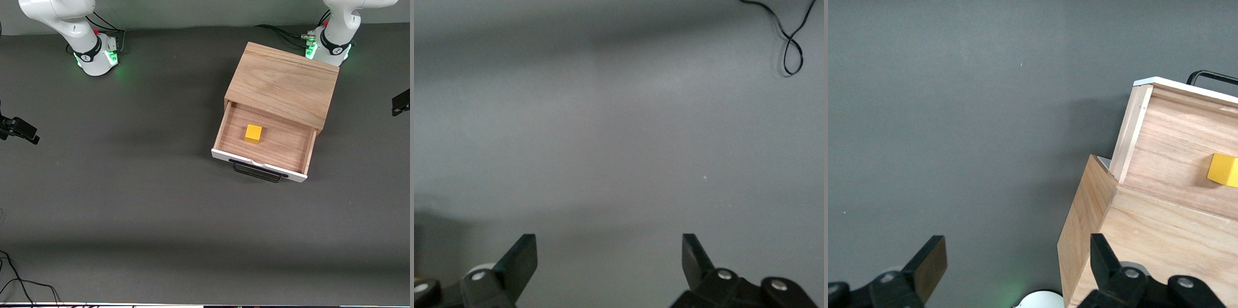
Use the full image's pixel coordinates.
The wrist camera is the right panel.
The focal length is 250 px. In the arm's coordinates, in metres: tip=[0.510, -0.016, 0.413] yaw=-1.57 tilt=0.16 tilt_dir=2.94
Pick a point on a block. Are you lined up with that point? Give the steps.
Block: pixel (1222, 170)
Where the gripper would land: (1036, 140)
Offset right in the picture ≈ 0.324 m
Offset up in the picture ≈ -0.029 m
Picture right, in the arm's axes = (cos(yaw), sin(yaw)) = (cos(-1.57), sin(-1.57)) = (0.001, -1.000)
Picture up, in the arm's axes = (-sin(yaw), cos(yaw)) = (1.000, 0.001)
Move = offset right * picture right + offset up * picture up = 0.324 * (0.001, -1.000) + (-0.029) * (1.000, 0.001) = (-0.029, -0.324) m
Target = tip + move = (0.510, -0.016) + (-0.029, -0.324) = (0.481, -0.340) m
Distance to move = sqrt((-0.029)^2 + (-0.324)^2) = 0.325 m
Lined up (within 0.02 m)? 0.325 >= 0.02, so no
